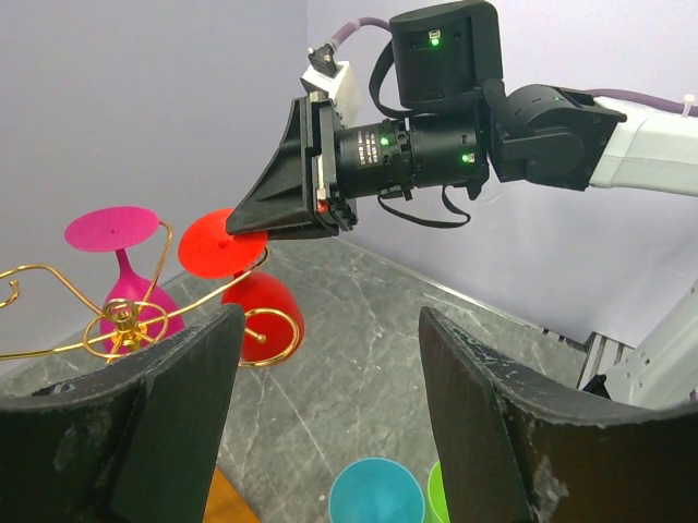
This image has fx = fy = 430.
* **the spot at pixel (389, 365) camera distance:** 27.7 in
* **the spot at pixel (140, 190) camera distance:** 28.0 in
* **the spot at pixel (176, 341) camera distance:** 4.3 in
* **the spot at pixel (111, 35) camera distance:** 22.7 in
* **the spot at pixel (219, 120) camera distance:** 30.8 in
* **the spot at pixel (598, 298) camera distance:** 29.9 in
